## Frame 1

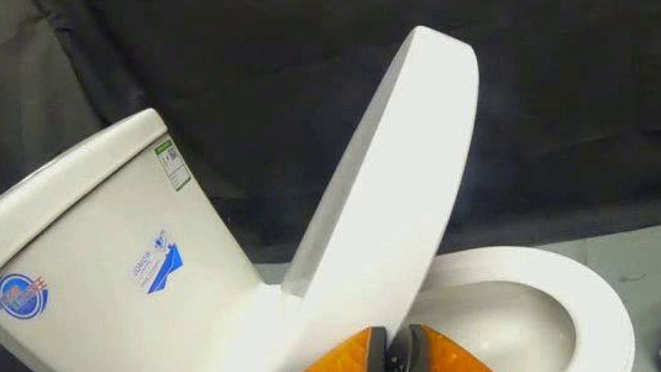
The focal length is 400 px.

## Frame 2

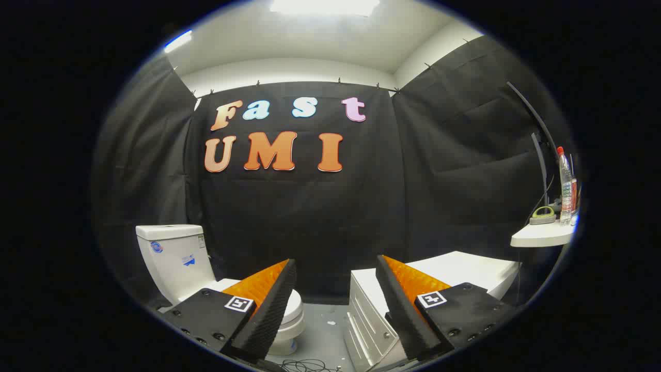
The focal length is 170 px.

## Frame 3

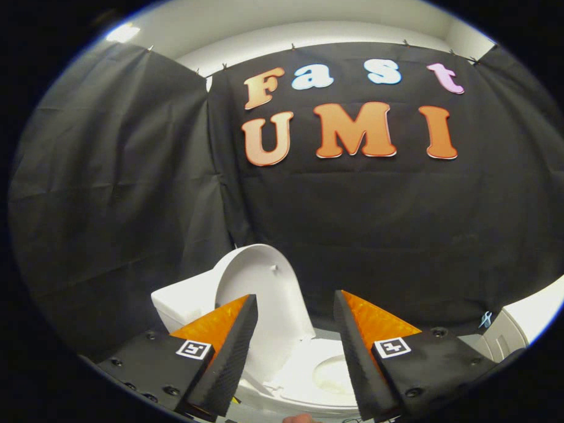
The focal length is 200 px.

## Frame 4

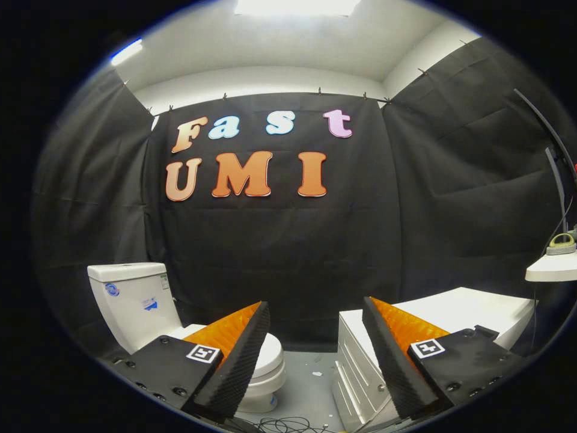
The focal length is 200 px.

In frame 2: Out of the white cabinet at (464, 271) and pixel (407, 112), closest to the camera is the white cabinet at (464, 271).
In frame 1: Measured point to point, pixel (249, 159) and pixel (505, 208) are 74.3 cm apart.
